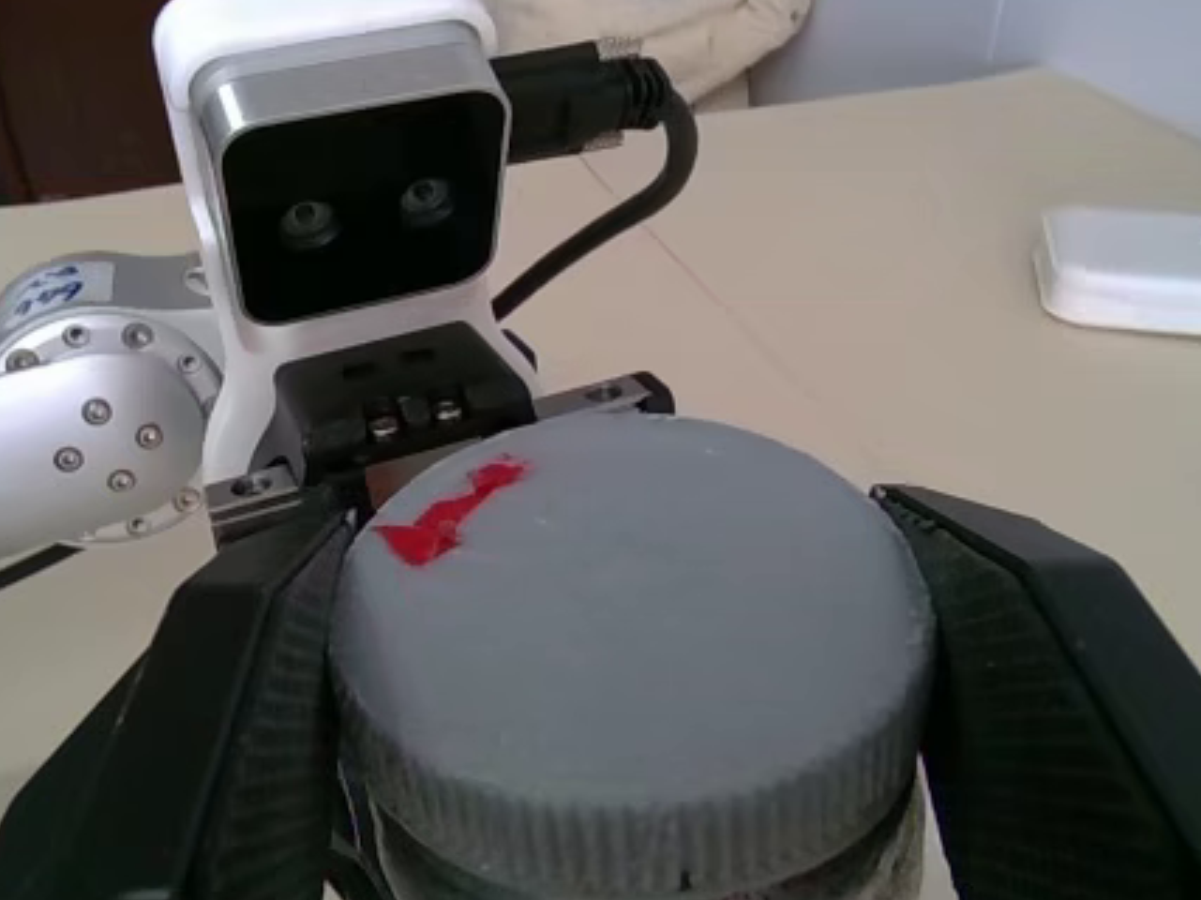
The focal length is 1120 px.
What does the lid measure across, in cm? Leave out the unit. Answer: 4.4
